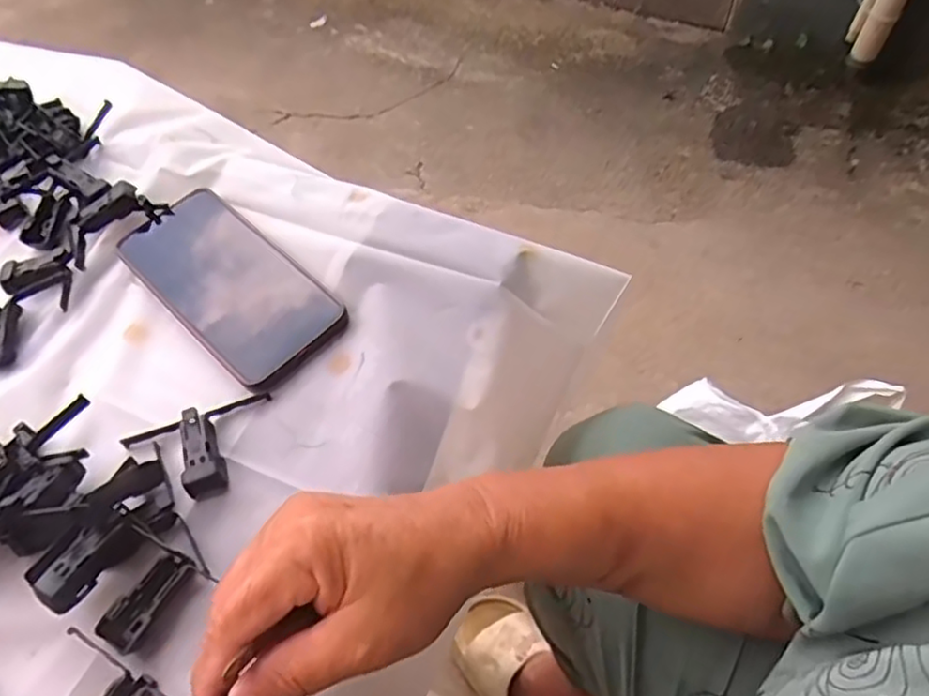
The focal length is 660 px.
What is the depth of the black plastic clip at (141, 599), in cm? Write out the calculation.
Edges: (177, 555), (109, 644)
Physical size across the line of sight ≈ 5.4 cm
Size in pixels = √((177 - 109)² + (644 - 555)²) = 112 px
Depth = focal length · physical size / size in pixels = 660 · 5.4 / 112 = 31.8 cm
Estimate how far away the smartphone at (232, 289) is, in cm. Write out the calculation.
Edges: (165, 215), (307, 358)
Physical size across the line of sight ≈ 13.2 cm
Size in pixels = √((307 - 165)² + (358 - 215)²) = 202 px
Depth = focal length · physical size / size in pixels = 660 · 13.2 / 202 = 43.1 cm
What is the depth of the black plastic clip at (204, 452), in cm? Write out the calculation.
Edges: (120, 442), (271, 395)
Physical size across the line of sight ≈ 8.7 cm
Size in pixels = √((271 - 120)² + (442 - 395)²) = 158 px
Depth = focal length · physical size / size in pixels = 660 · 8.7 / 158 = 36.3 cm
